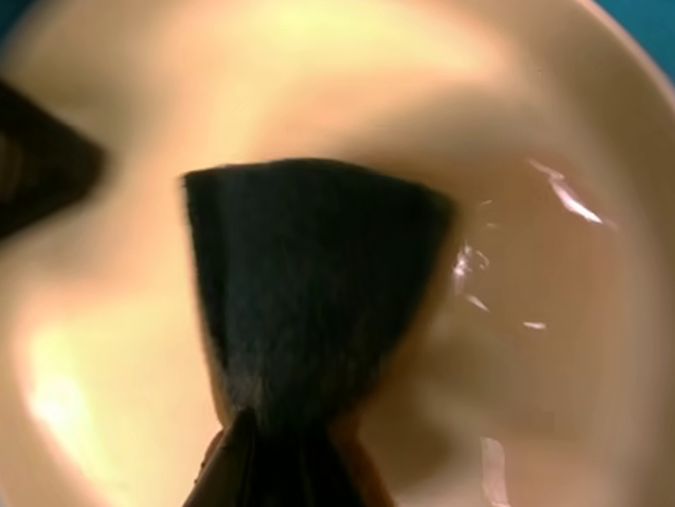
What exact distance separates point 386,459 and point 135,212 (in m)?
0.090

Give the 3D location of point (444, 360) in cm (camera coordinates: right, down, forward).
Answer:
(2.4, 2.4, 11.8)

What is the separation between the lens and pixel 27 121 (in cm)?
10.3

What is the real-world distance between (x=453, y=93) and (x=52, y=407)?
0.470 ft

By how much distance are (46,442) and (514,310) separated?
5.58 inches

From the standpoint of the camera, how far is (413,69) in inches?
4.51

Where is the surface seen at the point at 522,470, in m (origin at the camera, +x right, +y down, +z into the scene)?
(0.041, 0.048, 0.118)

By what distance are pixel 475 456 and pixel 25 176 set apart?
12.1 cm

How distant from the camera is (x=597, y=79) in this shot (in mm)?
107

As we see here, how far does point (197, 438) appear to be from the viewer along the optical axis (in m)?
0.133

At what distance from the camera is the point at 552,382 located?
0.374 feet

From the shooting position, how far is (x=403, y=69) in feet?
0.378

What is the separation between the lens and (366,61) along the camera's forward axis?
0.384 ft

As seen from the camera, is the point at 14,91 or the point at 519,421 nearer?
the point at 14,91

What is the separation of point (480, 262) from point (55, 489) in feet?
0.472

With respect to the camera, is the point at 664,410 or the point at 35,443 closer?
the point at 664,410

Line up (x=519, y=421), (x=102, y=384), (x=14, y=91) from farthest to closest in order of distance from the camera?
1. (x=102, y=384)
2. (x=519, y=421)
3. (x=14, y=91)

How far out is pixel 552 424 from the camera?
11.5 centimetres

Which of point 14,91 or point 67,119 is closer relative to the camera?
point 14,91

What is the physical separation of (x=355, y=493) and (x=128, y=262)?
0.097 metres

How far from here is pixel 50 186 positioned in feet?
0.372

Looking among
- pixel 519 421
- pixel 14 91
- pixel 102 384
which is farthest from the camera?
pixel 102 384

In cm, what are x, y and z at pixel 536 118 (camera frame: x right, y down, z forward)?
(4.0, -2.8, 10.9)
